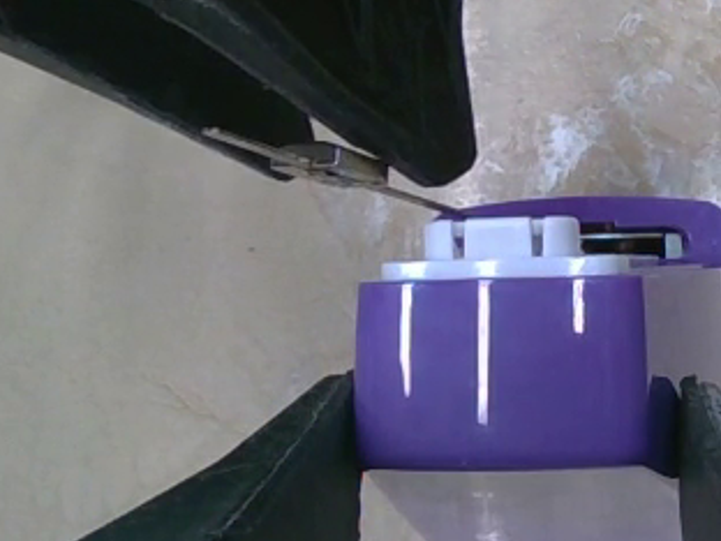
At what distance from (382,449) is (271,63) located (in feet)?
0.20

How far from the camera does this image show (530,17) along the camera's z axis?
0.35m

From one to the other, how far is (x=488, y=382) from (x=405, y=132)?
2.49 inches

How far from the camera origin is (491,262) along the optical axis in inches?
5.05

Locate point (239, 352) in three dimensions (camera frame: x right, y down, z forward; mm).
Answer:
(-41, 30, 378)

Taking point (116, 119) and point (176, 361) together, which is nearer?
point (176, 361)

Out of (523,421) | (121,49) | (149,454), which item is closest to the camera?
(523,421)

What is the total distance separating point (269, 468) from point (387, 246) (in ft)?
0.82

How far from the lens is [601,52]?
1.090ft

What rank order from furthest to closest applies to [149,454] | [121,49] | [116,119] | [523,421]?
1. [116,119]
2. [149,454]
3. [121,49]
4. [523,421]

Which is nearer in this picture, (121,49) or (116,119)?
(121,49)

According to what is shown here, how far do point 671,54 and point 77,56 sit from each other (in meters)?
0.21

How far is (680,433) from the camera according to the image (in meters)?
0.13

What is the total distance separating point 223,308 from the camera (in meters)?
0.38

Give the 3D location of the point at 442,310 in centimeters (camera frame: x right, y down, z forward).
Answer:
(1.1, 0.5, 12.8)

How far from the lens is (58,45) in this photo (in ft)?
0.60

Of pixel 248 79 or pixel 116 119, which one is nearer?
pixel 248 79

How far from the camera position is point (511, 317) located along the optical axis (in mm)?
125

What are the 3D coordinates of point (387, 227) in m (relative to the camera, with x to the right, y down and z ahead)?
(0.011, -0.015, 0.359)

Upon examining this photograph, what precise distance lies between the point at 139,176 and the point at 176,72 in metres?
0.22

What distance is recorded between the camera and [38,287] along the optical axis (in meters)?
0.42

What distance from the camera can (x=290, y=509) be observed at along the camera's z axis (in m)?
0.11

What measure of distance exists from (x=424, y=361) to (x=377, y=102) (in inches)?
2.26
